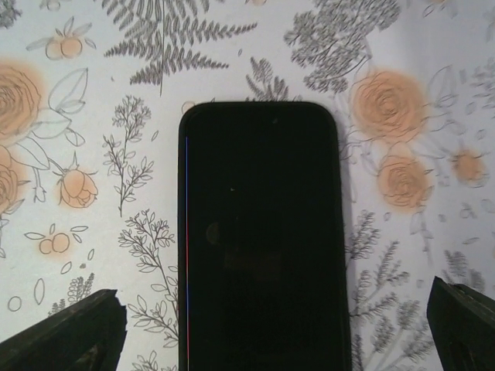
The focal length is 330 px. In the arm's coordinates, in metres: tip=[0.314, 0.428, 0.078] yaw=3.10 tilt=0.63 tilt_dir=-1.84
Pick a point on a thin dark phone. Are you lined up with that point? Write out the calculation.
Thin dark phone: at (262, 304)
Going straight down, the gripper lands at: (264, 282)
Error right in the picture ≈ -0.002 m
Error up in the picture ≈ -0.010 m
Picture right, in the arm's axes = (cos(yaw), sin(yaw)) = (cos(3.10), sin(3.10)) = (-0.999, 0.042)
Picture up, in the arm's axes = (-sin(yaw), cos(yaw)) = (-0.042, -0.999)
Move = error right · picture right + error up · picture up = -0.002 · (-0.999, 0.042) + (-0.010) · (-0.042, -0.999) = (0.002, 0.010) m
New position = tip + move = (0.314, 0.428) + (0.002, 0.010) = (0.316, 0.438) m
Distance to move = √(0.002² + 0.010²) = 0.010 m
Lined up (within 0.02 m)? 0.010 < 0.02, so yes
